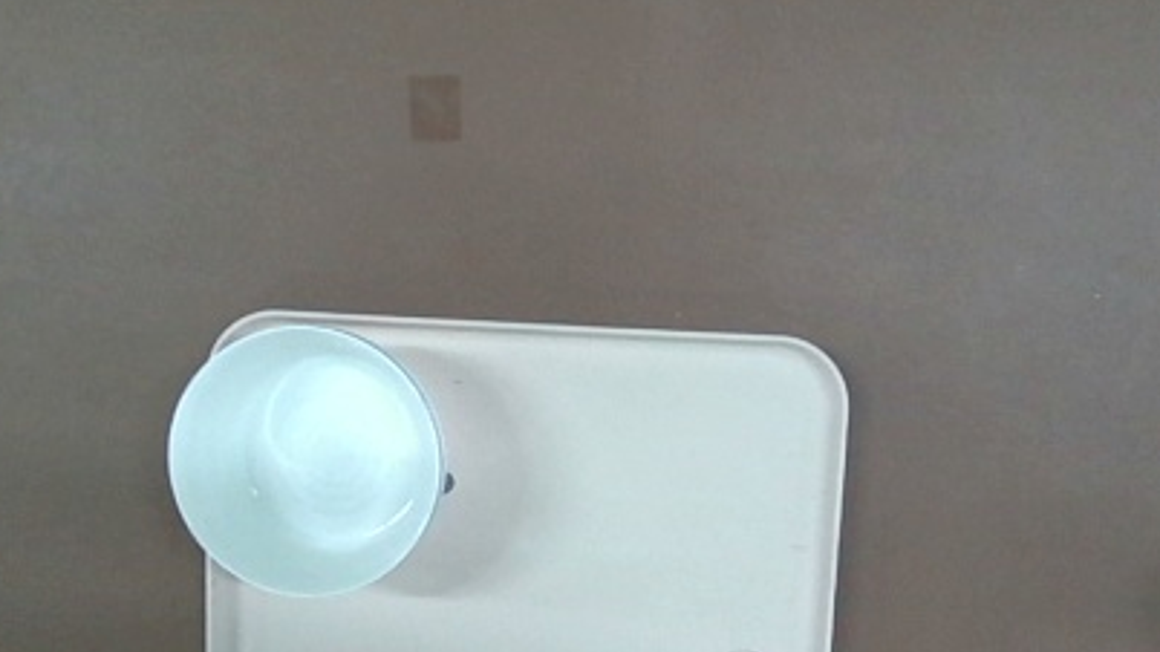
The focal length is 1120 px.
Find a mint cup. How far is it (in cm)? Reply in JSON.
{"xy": [307, 445], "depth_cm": 53.2}
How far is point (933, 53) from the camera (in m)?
0.522
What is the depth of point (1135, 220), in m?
0.532
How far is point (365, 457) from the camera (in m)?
0.533
